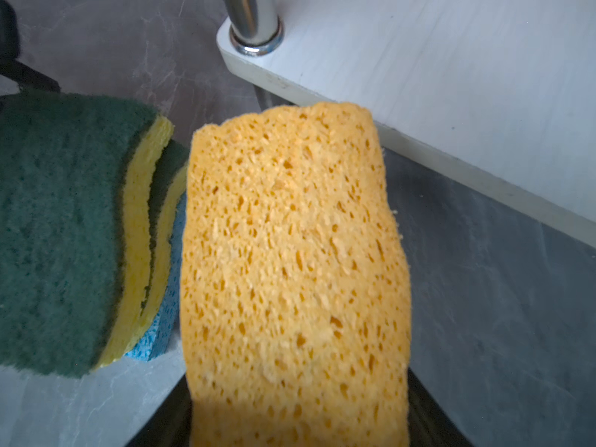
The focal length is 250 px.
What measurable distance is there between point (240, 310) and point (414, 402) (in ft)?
0.169

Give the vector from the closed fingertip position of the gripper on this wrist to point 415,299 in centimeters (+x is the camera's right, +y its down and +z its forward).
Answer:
(7.6, -0.1, 6.9)

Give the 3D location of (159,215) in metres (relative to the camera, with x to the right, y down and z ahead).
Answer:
(-0.076, -0.005, 0.140)

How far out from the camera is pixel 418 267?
16.9 centimetres

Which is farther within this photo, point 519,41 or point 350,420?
point 519,41

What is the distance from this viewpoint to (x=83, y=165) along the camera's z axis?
0.372 ft

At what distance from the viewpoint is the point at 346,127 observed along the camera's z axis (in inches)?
3.11

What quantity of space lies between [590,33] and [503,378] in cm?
18.4

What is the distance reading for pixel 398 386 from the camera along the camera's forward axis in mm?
68

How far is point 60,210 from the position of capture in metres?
0.109

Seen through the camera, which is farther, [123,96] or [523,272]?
[123,96]

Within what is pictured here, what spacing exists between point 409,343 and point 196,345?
2.35 inches

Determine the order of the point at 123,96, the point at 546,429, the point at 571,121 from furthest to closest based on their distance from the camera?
the point at 123,96
the point at 546,429
the point at 571,121

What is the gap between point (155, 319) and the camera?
146mm

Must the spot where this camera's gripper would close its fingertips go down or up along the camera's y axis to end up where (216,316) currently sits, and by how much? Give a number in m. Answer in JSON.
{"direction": "up", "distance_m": 0.023}

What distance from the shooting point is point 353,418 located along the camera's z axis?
0.215 feet

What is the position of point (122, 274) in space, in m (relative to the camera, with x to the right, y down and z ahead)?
(-0.074, 0.020, 0.109)

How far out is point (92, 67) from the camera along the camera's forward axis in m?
0.225

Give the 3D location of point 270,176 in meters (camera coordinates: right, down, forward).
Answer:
(-0.009, -0.014, 0.078)

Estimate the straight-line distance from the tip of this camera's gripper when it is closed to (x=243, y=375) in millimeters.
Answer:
33

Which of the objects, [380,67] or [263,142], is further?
[380,67]

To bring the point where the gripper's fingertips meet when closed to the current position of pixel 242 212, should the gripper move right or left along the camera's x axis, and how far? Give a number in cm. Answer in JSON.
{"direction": "left", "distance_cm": 1.8}

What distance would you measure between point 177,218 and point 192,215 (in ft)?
0.286

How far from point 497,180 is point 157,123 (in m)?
0.165

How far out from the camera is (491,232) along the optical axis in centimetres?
16.9

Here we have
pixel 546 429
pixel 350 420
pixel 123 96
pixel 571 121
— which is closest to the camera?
pixel 350 420

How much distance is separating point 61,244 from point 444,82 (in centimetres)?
18.8
